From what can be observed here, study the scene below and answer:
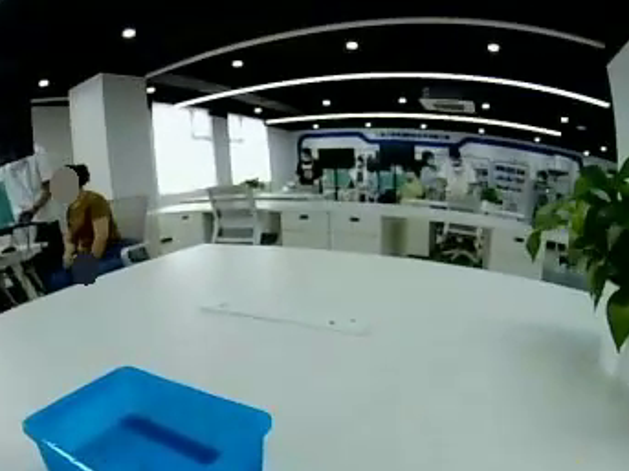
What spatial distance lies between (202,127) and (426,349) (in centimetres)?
567.4

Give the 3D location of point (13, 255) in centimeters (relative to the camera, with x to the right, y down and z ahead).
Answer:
(-162.3, 0.7, 167.0)

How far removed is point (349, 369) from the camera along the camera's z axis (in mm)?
431

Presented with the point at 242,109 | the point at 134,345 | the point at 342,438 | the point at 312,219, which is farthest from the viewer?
the point at 242,109

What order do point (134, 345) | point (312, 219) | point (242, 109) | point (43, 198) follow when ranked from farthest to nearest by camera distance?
1. point (242, 109)
2. point (312, 219)
3. point (43, 198)
4. point (134, 345)

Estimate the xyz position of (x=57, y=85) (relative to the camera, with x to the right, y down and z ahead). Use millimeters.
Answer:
(-2726, -1974, 3546)

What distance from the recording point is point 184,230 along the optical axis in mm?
3171

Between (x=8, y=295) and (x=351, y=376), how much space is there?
2.386 m

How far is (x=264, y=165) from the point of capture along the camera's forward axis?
5.979 metres

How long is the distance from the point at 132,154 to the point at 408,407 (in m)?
4.029

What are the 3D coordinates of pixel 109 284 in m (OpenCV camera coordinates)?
(-0.471, 0.099, 0.801)

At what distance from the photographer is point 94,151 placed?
343.3 cm

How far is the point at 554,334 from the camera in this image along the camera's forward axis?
573 millimetres

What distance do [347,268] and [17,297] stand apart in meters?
2.127

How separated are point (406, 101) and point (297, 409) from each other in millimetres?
5905

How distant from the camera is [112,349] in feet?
1.513

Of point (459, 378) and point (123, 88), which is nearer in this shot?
point (459, 378)

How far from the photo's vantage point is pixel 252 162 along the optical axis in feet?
19.117

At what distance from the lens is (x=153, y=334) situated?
51.7cm

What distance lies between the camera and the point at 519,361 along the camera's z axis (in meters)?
0.463

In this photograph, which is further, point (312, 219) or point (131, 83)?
point (131, 83)

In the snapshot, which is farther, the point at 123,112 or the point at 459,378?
the point at 123,112

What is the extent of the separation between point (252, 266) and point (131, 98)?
359.1 centimetres
